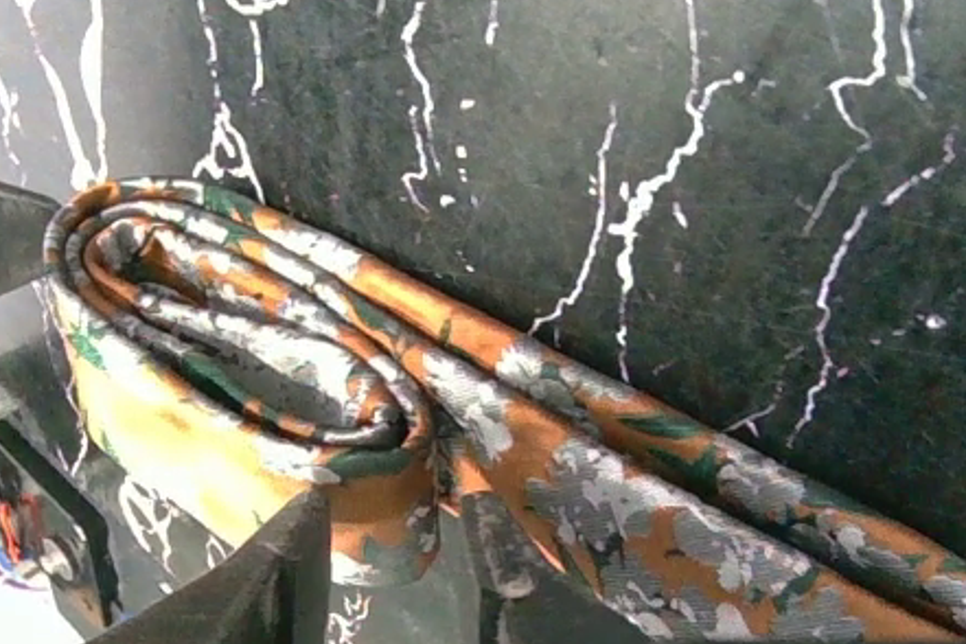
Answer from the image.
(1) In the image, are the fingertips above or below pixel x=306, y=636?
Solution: above
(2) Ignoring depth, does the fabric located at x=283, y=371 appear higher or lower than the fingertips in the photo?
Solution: higher
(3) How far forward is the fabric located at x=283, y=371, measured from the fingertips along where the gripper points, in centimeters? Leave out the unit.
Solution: 2.9
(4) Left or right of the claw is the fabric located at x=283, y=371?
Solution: left
